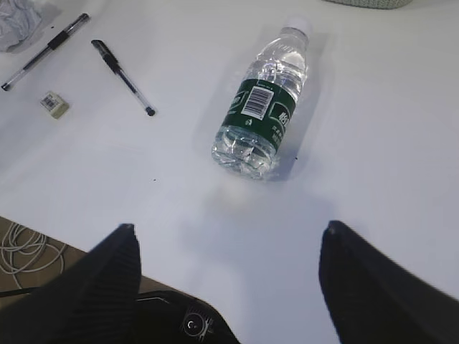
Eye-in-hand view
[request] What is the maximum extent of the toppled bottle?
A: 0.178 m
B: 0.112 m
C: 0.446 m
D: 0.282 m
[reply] A
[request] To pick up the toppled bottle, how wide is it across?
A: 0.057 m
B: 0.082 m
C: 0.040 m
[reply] A
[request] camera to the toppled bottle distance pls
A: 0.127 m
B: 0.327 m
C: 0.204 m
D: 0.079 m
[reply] B
